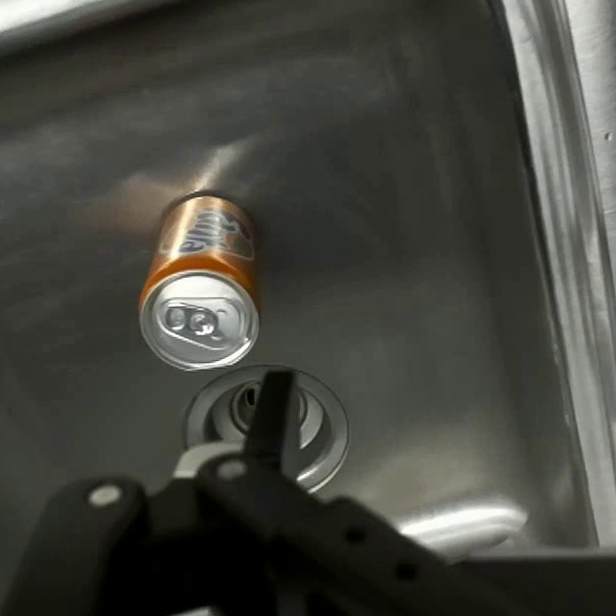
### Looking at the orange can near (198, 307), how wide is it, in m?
0.051 metres

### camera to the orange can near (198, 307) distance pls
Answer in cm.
33.2 centimetres

